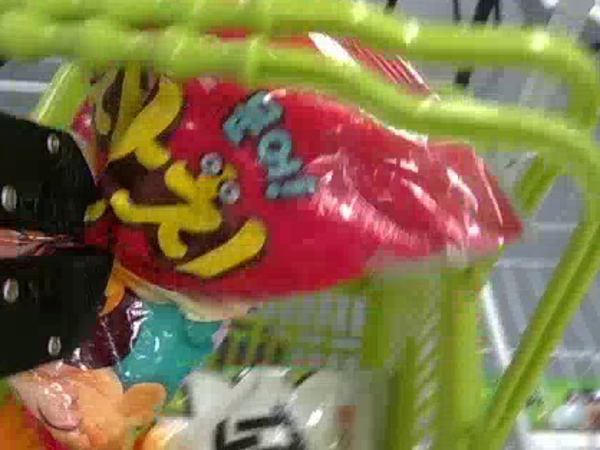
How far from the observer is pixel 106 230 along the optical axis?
0.16 metres

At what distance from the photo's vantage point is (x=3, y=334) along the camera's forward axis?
0.415ft

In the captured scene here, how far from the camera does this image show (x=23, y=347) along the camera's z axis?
0.13m

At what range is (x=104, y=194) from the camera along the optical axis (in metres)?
0.16

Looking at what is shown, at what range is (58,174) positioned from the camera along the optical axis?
0.480 feet

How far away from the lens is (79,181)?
15.4 cm

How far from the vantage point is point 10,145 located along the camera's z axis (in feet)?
0.43

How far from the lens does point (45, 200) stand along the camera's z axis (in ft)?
0.47
